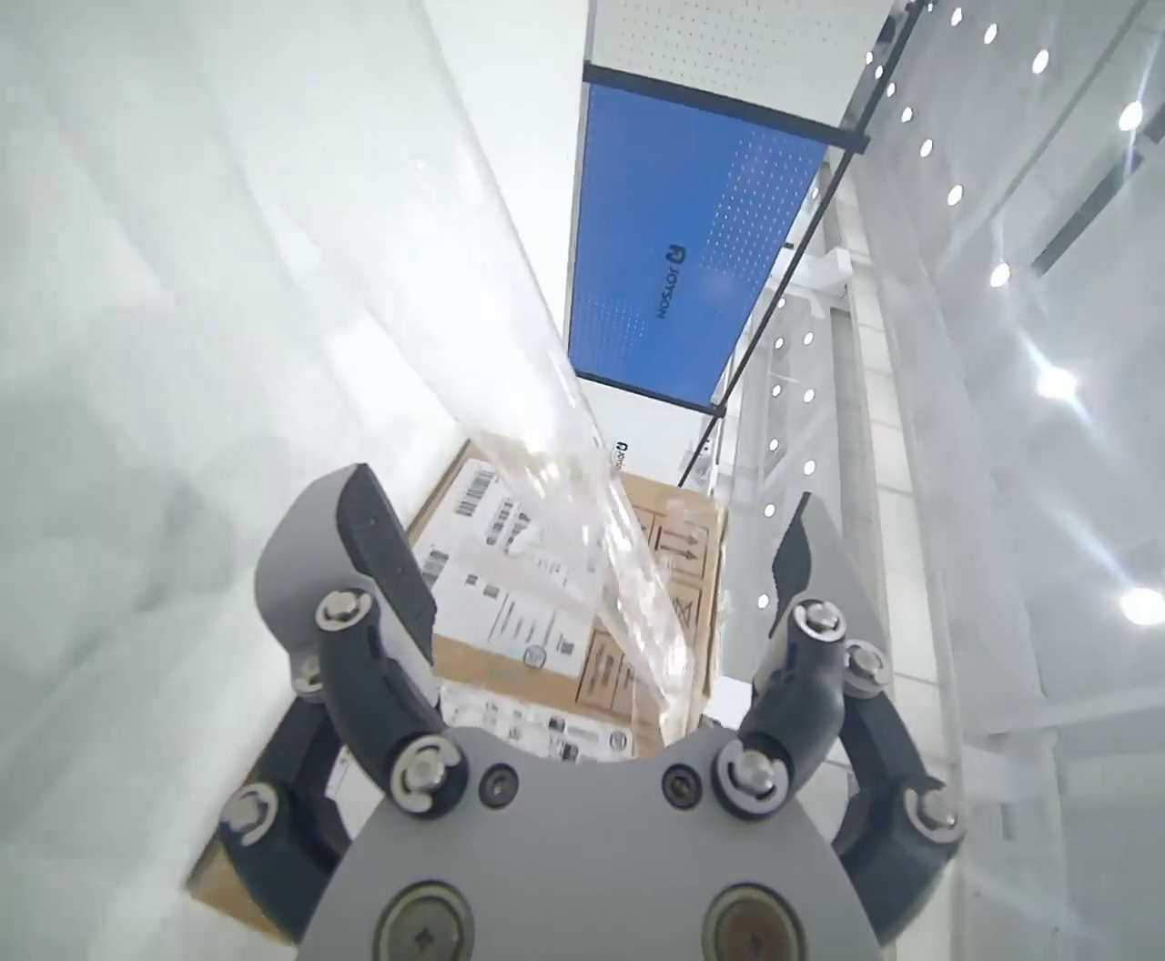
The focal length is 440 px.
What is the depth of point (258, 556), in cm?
13.2
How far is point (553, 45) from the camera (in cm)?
20.7
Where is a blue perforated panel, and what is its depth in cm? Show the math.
Pixel: (684, 273)
Edge pixels: (630, 390), (709, 112)
Size in pixels = sqrt((709 - 630)^2 + (390 - 112)^2) = 289 px
Actual size: about 140.3 cm
Distance = focal length * actual size / size in pixels = 440 * 140.3 / 289 = 213.6 cm
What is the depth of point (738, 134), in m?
1.56
